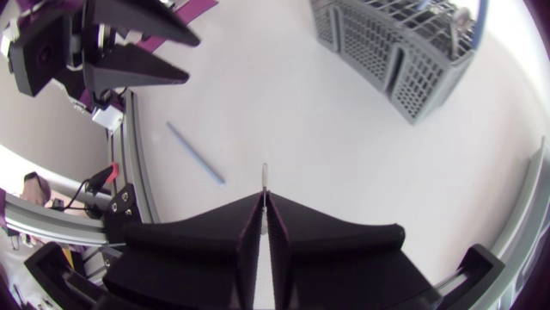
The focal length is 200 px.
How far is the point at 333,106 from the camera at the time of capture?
0.242m

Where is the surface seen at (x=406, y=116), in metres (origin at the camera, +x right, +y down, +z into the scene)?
(0.175, -0.036, 0.199)

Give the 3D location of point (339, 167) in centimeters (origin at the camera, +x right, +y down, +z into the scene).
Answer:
(8.3, 2.5, 21.2)

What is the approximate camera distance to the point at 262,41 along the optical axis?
33.2 cm

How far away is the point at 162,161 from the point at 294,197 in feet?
0.739

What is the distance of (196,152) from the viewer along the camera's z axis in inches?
11.04

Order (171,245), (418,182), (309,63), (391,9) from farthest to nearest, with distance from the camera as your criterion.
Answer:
1. (309,63)
2. (418,182)
3. (391,9)
4. (171,245)

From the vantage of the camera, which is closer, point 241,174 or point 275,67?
point 241,174

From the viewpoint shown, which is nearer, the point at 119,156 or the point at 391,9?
the point at 391,9

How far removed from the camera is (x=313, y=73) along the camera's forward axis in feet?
0.886

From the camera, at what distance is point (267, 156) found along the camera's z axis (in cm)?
24.4

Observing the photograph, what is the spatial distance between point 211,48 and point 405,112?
1.245 ft

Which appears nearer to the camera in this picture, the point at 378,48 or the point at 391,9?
the point at 391,9

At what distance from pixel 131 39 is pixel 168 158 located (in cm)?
82.4

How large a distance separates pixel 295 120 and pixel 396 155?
13.7 cm

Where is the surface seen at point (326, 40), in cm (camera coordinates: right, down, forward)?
(9.3, -16.6, 26.7)

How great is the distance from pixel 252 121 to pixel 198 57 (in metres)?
0.233

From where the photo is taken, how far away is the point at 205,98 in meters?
0.317

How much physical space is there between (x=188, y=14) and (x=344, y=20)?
564mm

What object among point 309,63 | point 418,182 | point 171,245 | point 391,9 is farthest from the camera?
point 309,63

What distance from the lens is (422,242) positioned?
0.484 feet

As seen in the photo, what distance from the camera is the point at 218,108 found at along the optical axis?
299 mm

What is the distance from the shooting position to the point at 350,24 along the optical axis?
190 millimetres
